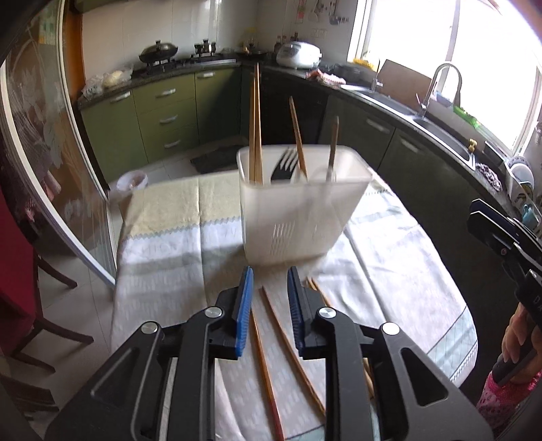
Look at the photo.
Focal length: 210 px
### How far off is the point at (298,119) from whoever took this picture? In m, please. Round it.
Approximately 1.18 metres

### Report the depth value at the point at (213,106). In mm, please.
Approximately 1467 millimetres

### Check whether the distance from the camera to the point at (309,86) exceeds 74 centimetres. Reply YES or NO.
YES

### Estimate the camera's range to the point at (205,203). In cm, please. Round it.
Approximately 38 centimetres

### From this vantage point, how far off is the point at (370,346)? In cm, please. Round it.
Approximately 6 centimetres

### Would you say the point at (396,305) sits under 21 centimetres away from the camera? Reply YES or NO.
NO

